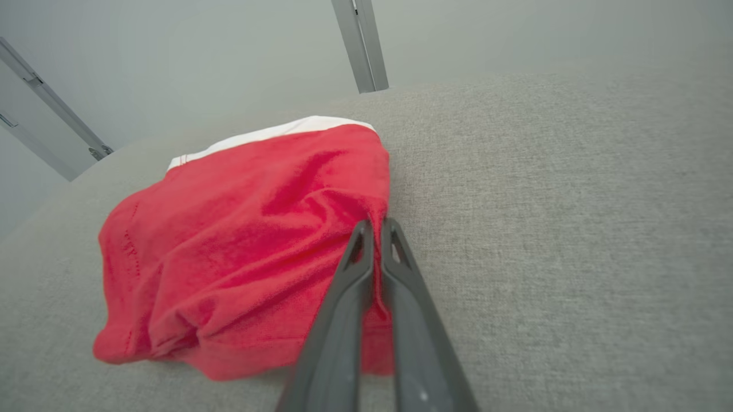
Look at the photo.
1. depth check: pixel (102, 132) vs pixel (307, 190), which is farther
Pixel (102, 132).
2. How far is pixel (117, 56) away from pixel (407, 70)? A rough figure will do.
76 centimeters.
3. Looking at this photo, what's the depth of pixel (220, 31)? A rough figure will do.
61 centimeters.
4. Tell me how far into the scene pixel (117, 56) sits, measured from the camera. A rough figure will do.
71 centimeters.
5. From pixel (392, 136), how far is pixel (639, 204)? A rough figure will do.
16 centimeters.
